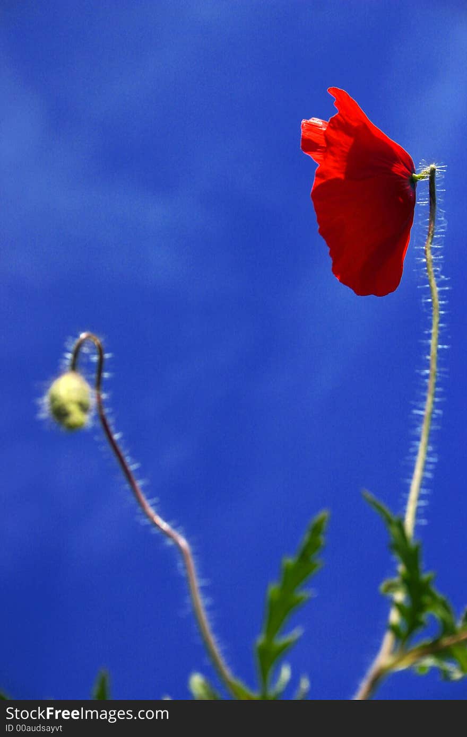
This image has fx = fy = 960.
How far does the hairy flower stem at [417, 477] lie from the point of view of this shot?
251 millimetres, roughly.
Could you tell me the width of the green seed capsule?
Probably around 12 millimetres.
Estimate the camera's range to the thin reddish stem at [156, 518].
The camera is 254 millimetres from the thin reddish stem at [156, 518].
